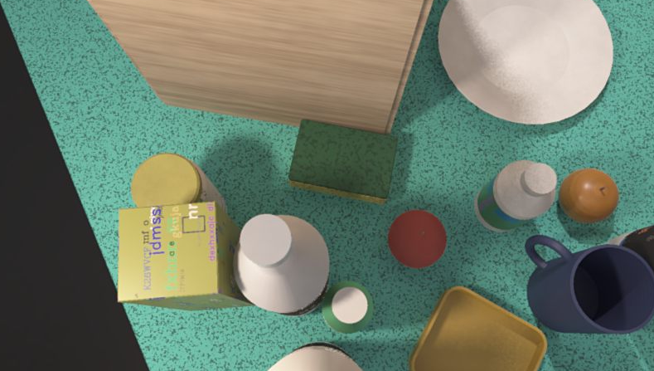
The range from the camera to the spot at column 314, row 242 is 16.3 inches.
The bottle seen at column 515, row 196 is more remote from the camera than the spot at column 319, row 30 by 3.8 inches.
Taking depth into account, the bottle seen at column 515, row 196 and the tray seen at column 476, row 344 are 6.9 inches apart.
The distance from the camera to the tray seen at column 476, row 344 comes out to 23.2 inches.
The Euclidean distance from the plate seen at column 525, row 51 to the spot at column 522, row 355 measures 14.4 inches.
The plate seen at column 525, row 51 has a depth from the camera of 26.7 inches.
